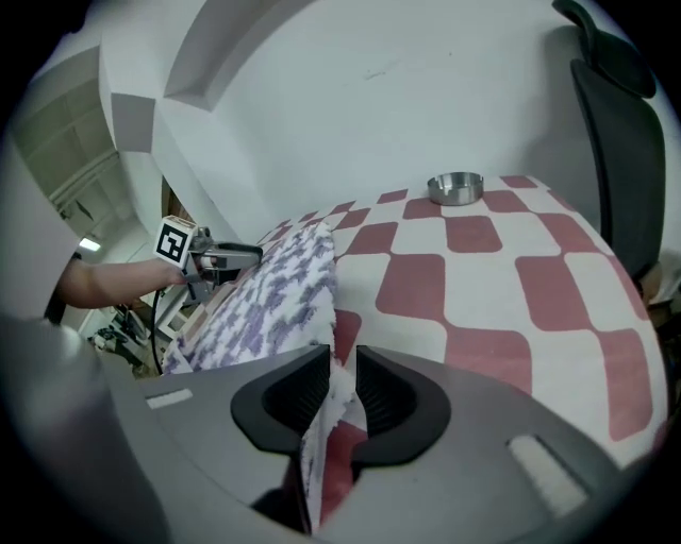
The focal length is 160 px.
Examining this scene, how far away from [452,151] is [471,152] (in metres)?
0.046

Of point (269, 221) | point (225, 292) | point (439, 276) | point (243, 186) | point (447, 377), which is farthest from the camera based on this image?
point (269, 221)

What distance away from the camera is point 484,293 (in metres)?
0.111

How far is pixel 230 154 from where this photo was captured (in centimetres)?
48.3

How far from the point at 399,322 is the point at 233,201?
2.265ft

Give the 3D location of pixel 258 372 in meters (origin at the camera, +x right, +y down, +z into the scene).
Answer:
(-0.041, 0.051, 0.065)

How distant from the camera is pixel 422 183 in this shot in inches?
13.86

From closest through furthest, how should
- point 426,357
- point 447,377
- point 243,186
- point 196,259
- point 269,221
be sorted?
point 447,377
point 426,357
point 196,259
point 243,186
point 269,221

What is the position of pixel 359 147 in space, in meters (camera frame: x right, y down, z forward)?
(0.044, -0.318, 0.360)

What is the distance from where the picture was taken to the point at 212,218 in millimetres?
560

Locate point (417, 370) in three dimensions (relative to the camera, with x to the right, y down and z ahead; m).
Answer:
(0.038, 0.051, 0.068)

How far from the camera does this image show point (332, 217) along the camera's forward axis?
15.74 inches

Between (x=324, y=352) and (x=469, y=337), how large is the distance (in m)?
0.107

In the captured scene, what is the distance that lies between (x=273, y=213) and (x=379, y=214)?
0.532 meters

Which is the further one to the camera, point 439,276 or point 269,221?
point 269,221

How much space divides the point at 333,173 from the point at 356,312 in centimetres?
43.4

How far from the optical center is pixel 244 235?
1.887 ft

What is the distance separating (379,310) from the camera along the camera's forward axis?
149 mm

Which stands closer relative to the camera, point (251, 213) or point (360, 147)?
point (360, 147)

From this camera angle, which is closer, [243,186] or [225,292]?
[225,292]

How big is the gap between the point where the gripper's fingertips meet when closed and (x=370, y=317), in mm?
54

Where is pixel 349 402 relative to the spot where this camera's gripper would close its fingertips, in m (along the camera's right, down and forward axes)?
(0.013, 0.058, 0.003)

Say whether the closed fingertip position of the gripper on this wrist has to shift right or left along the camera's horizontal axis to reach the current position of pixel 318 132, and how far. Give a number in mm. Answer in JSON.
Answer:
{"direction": "left", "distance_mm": 58}

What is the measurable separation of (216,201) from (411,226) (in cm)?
64.9

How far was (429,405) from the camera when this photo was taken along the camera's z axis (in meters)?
0.042

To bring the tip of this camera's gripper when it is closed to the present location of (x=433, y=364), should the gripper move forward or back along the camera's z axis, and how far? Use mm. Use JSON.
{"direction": "back", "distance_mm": 36}

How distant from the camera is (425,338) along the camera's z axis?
4.39 inches
